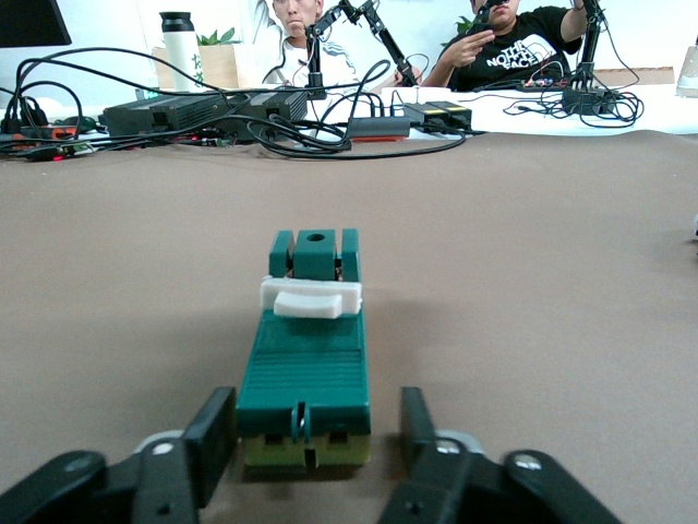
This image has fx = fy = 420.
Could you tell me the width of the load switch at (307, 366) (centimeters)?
4.2 centimeters.
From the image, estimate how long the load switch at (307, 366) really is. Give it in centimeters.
9.7 centimeters.
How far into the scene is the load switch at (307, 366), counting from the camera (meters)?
0.146 meters.
